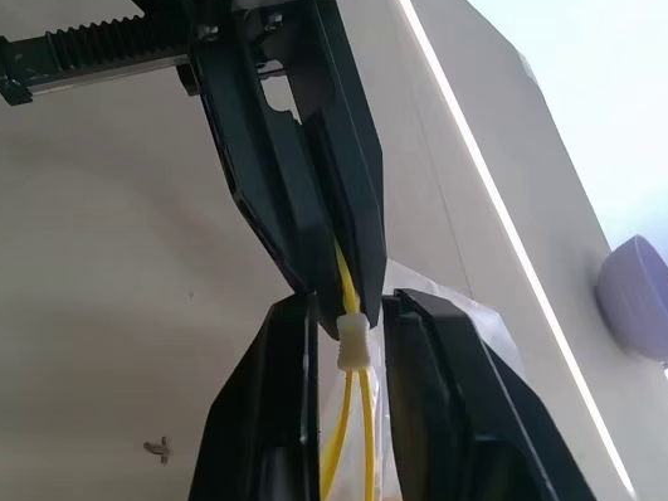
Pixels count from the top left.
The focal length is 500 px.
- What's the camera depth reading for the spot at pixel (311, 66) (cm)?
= 12
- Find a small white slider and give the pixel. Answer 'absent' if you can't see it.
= (352, 343)
